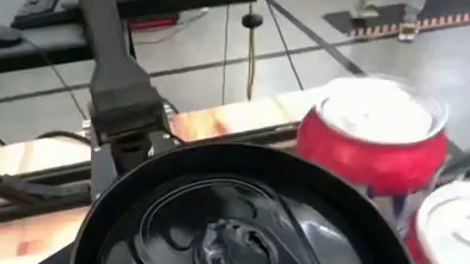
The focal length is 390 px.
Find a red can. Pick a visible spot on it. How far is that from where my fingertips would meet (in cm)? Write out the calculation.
Where the fingertips would meet: pixel (219, 233), depth ≈ 10.9 cm
Red can: pixel (371, 130), depth ≈ 16.7 cm
Ahead = object depth − fingertip depth = 16.7 − 10.9 = 5.8 cm
Right of the fingertips ≈ 7.2 cm
Down from the fingertips ≈ -3.4 cm
Distance = √(ahead² + right² + down²) = √(5.8² + 7.2² + (-3.4)²) = 9.9 cm
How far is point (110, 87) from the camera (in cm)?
45.4
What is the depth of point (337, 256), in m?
0.074
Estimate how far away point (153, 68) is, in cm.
269.5
